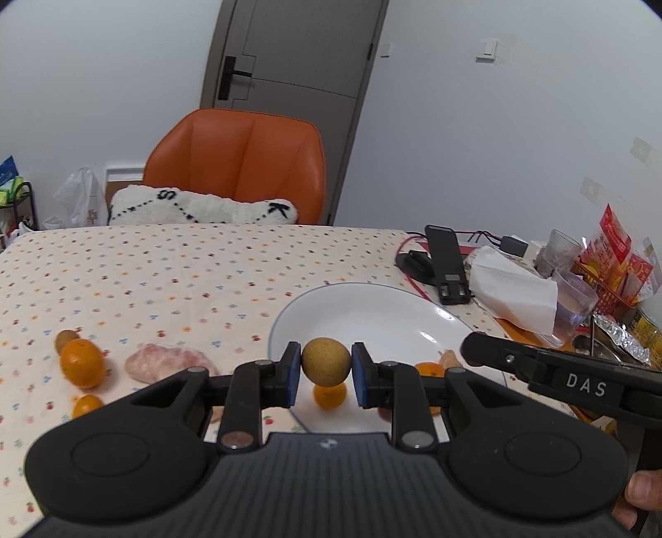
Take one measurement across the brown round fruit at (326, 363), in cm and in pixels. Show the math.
Physical size: about 2.5 cm
Edge pixels: (326, 337), (326, 387)
Size in the image = 387 - 337 = 50 px
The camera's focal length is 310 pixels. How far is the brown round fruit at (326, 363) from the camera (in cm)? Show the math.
Distance from the camera = focal length * physical size / size in the image = 310 * 2.5 / 50 = 15.5 cm
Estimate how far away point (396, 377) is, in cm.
9.8
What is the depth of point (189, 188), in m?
0.718
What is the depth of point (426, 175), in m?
1.187
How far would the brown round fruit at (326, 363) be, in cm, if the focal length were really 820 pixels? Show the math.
Distance from the camera = focal length * physical size / size in the image = 820 * 2.5 / 50 = 41.0 cm
